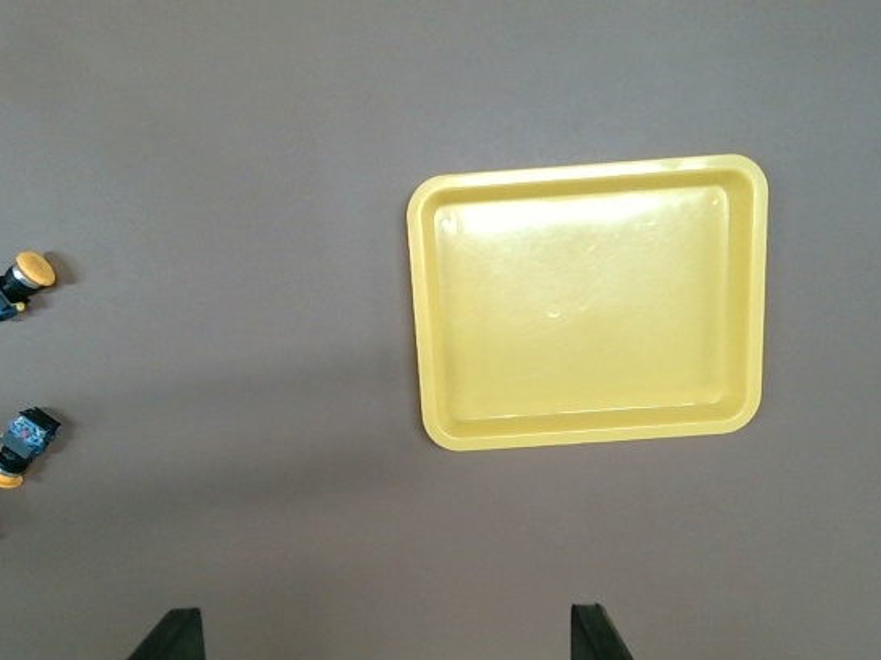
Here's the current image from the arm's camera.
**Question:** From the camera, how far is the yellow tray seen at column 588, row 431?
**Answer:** 618 millimeters.

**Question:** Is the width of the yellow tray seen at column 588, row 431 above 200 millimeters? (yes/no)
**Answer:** Yes.

